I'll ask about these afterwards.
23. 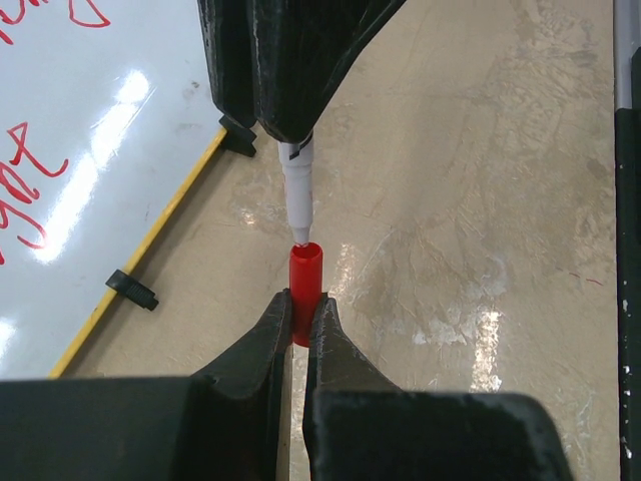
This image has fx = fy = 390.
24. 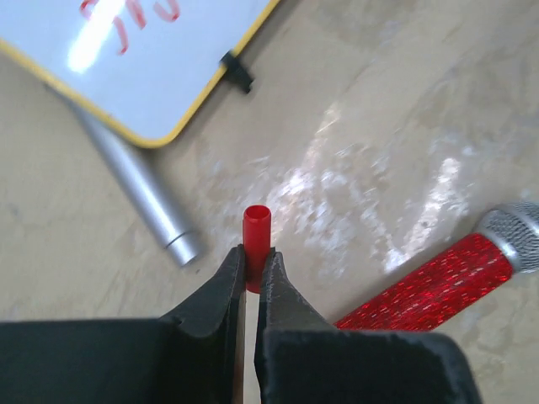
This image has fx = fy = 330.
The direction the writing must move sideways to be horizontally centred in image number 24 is right.
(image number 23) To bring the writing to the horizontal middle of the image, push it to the right.
